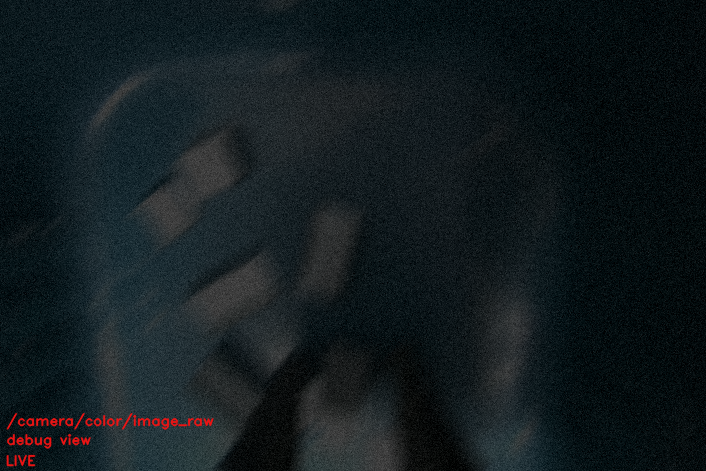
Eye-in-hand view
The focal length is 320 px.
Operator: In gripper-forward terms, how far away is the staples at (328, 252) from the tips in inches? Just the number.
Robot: 0.6
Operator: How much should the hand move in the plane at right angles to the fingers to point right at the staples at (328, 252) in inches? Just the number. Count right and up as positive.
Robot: -0.2, +1.2
